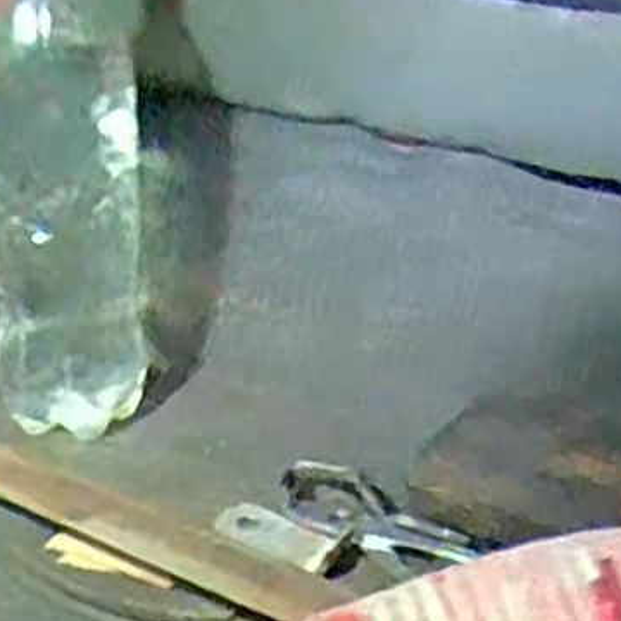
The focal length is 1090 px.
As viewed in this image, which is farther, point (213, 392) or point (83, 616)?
point (213, 392)

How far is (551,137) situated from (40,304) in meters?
0.380

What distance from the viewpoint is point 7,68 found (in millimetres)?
641

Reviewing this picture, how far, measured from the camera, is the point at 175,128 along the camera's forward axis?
83.7 centimetres

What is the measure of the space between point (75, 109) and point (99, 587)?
28.4cm

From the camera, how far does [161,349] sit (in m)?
0.859

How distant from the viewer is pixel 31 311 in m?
0.697

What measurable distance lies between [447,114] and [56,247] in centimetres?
32.1

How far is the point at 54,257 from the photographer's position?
2.269 feet

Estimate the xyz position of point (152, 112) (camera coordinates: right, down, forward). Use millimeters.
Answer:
(-118, -148, 840)

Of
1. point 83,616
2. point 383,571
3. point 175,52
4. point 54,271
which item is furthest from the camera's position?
point 175,52

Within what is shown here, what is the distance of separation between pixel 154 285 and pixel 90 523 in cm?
34.4

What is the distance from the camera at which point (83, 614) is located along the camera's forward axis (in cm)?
53.8

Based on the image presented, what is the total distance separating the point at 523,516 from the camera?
612mm

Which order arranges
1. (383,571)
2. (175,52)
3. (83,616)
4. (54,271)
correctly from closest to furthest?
(83,616) → (383,571) → (54,271) → (175,52)

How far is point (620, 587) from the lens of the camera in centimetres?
24.1

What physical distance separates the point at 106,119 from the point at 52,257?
92 millimetres

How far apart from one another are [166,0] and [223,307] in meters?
0.229

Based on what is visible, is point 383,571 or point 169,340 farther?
point 169,340

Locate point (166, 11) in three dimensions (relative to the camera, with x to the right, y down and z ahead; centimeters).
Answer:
(-10.5, -21.9, 81.9)

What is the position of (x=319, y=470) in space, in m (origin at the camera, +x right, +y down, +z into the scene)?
(0.006, 0.096, 0.648)

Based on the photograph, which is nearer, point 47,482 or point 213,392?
point 47,482

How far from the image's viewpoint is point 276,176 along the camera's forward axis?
81.1cm
